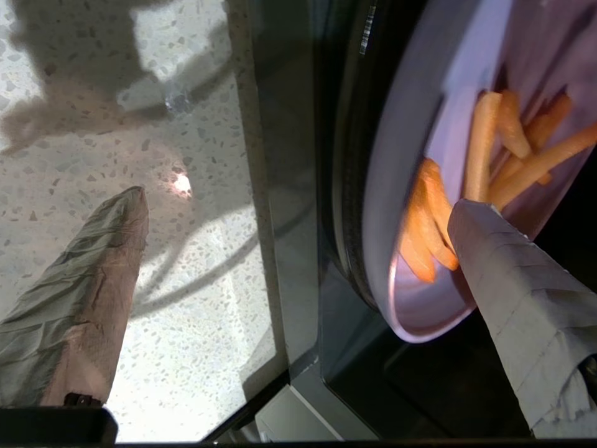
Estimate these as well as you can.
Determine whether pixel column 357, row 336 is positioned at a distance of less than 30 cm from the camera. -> yes
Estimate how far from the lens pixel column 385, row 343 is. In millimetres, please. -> approx. 248 mm
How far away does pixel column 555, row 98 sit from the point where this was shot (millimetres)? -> approx. 205 mm
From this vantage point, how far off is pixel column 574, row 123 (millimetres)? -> approx. 218 mm
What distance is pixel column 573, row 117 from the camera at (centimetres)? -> approx. 21.6 cm
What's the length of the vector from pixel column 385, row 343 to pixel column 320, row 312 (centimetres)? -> approx. 8.0 cm
